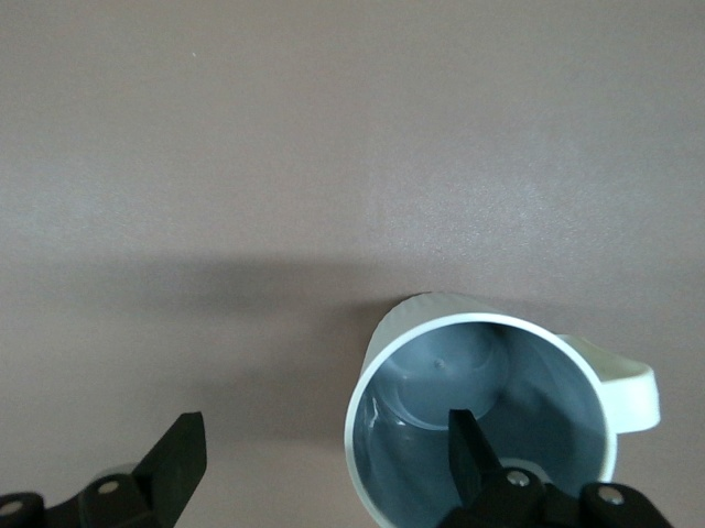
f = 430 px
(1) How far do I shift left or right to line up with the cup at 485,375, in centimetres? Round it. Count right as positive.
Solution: 8
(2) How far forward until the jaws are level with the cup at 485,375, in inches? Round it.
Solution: 2
